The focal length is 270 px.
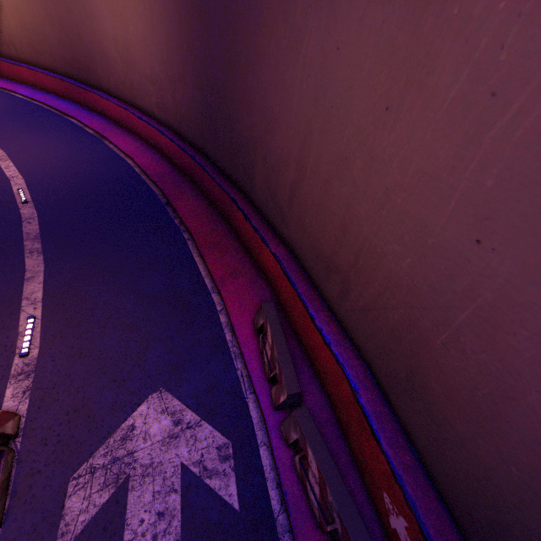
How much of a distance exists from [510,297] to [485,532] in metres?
3.34

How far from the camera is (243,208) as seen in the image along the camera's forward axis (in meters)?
9.89

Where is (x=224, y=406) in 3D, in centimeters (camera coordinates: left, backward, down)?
(107, -627, 315)

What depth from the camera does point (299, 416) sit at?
537 cm

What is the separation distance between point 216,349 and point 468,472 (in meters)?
5.52

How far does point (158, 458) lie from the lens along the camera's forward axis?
213 inches

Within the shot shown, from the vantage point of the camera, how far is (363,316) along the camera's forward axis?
18.9 feet

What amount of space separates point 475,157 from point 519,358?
7.98ft

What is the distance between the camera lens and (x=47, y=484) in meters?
4.91

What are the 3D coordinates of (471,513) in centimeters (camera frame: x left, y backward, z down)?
(-289, -390, 350)

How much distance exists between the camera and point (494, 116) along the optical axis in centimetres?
305

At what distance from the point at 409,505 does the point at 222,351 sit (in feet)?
15.9

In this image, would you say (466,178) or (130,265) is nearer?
(466,178)

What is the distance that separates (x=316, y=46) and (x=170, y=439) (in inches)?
342

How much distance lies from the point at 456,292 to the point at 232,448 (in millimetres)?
5199

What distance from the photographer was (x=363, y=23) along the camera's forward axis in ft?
14.8

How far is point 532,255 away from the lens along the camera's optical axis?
2898 mm

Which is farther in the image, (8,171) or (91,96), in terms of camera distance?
(91,96)

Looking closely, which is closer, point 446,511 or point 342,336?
point 446,511

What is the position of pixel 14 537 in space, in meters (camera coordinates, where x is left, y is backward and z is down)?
(4.17, -4.41, 4.35)

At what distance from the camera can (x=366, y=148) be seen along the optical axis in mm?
4891

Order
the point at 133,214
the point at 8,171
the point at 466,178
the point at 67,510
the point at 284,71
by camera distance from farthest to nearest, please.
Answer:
the point at 8,171
the point at 133,214
the point at 284,71
the point at 67,510
the point at 466,178

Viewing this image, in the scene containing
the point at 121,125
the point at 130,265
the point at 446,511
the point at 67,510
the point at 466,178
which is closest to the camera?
the point at 466,178
